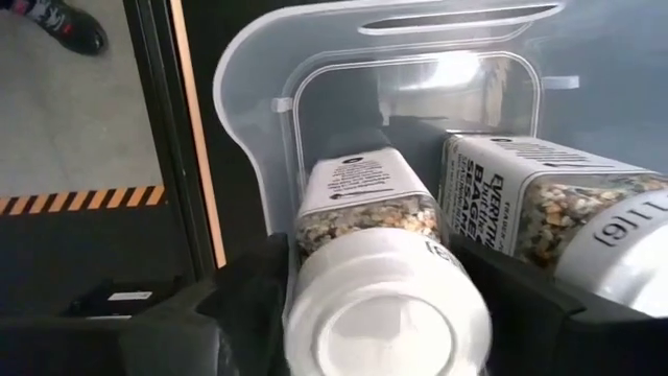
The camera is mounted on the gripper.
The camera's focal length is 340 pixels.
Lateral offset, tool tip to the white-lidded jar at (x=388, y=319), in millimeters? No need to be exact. 1 mm to the right
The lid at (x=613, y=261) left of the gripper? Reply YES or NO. NO
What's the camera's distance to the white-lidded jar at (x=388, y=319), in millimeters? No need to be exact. 70 mm
